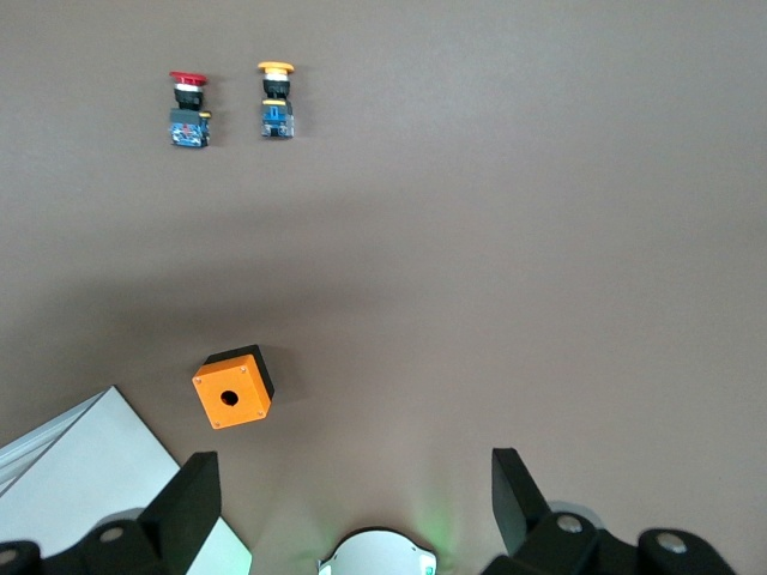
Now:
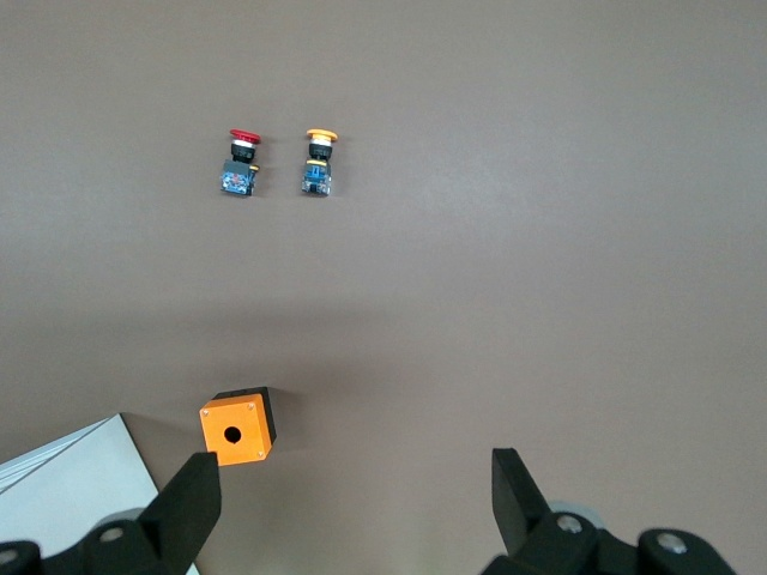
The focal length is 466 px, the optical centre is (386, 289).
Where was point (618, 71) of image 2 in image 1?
out of view
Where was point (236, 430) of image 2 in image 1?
[233, 394]
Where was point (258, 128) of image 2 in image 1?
[202, 66]
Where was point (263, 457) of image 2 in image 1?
[263, 415]
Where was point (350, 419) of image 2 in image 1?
[346, 367]
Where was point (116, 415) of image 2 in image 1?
[111, 387]
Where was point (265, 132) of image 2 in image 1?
[211, 70]
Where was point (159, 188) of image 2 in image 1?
[105, 148]
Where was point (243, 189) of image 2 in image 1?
[197, 141]
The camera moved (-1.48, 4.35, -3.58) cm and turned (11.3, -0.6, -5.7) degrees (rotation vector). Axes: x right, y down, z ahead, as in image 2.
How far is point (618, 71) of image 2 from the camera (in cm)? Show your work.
Match in image 1: out of view, so can't triangulate
Estimated depth ~ 58.6 cm
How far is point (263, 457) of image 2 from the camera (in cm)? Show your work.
Match in image 1: (263, 415)
Lens distortion: small
Without the rotation = (263, 415) rotated by (-11.3, 0.6, 5.7) degrees = (242, 506)
Disparity in y = 506 - 457 = 49 px
Pixels from centre = 506 - 289 = 217 px
Depth = (focal length * move down - pixels from centre * move ahead) / disparity = (466 * 4.35 - 217 * (-3.58)) / 49 = (2027.1 - (-776.86)) / 49 = 2803.96 / 49 = 57.2 cm
